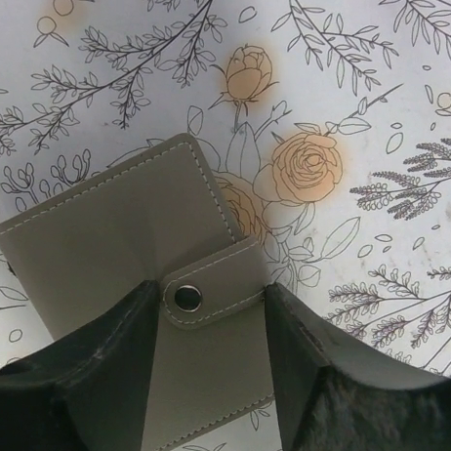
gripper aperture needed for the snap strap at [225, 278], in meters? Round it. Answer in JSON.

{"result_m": 0.02}

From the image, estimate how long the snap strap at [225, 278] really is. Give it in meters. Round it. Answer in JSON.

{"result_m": 0.04}

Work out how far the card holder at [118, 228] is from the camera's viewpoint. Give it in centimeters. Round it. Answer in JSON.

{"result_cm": 14}

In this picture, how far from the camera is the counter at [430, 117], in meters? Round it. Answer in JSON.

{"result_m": 0.16}

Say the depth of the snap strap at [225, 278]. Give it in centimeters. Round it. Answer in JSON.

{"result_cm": 15}

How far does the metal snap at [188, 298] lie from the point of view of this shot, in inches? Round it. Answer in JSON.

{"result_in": 6}

